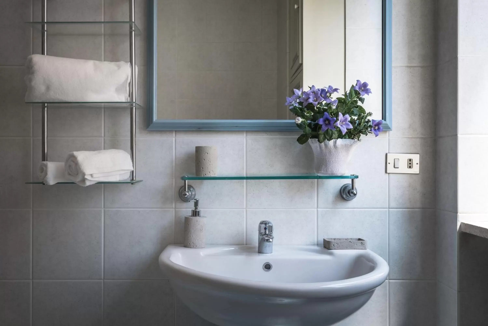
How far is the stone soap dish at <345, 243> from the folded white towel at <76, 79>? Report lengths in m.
0.94

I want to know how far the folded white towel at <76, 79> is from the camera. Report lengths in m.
1.46

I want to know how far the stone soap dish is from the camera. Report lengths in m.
1.54

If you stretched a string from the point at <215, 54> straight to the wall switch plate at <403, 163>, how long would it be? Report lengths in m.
0.70

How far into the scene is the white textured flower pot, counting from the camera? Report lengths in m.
1.52

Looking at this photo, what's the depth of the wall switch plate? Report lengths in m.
1.62

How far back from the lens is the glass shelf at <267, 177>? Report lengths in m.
1.54

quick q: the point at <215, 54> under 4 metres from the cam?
Yes

